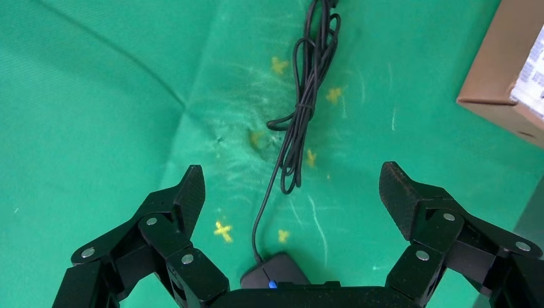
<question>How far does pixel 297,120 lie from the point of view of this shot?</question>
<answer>about 23.1 cm</answer>
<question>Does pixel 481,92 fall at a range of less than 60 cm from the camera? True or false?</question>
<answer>true</answer>
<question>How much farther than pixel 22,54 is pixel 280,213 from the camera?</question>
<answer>about 8.8 cm</answer>
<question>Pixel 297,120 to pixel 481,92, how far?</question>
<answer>about 18.9 cm</answer>
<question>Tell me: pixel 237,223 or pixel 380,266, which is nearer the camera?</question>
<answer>pixel 237,223</answer>
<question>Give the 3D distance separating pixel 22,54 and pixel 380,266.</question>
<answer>about 37.2 cm</answer>
